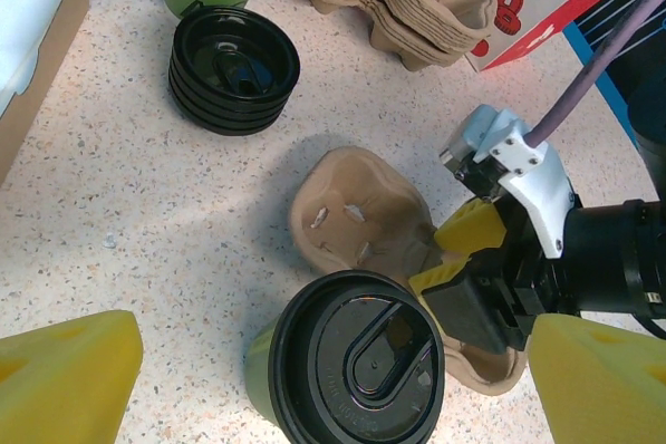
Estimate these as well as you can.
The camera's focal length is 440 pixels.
Coming at the round black plastic lid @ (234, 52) from the side opposite the gripper: is that from the left or right in the image?
Left

To line up the gripper with the round black plastic lid, which way, left or right, should the round black plastic lid be moved in the camera's view?
Right

